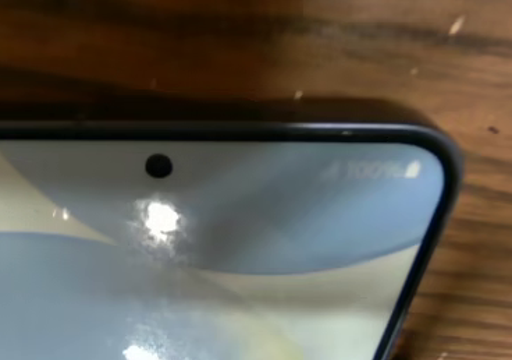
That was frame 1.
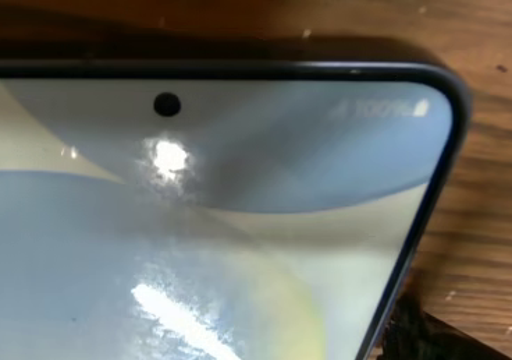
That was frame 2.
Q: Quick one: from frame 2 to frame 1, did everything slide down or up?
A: down
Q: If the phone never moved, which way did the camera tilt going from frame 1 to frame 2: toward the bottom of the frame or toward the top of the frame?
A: toward the bottom of the frame
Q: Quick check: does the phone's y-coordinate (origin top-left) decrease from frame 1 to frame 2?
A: yes
